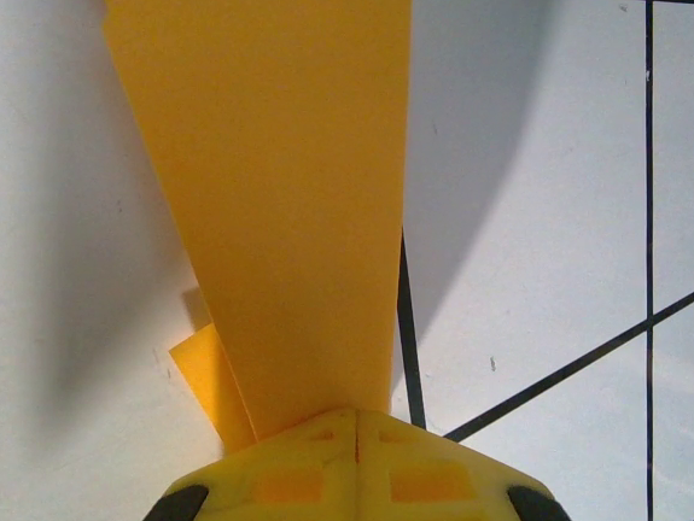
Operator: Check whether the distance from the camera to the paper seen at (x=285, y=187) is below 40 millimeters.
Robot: no
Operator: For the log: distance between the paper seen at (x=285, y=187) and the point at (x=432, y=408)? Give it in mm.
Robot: approx 65 millimeters
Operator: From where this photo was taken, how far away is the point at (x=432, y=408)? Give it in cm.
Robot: Around 10.8 centimeters.
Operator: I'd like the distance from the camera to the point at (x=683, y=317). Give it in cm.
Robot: Around 17.0 centimeters.
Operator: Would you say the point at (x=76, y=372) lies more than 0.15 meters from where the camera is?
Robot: no
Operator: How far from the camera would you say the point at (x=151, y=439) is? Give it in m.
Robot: Approximately 0.075 meters.
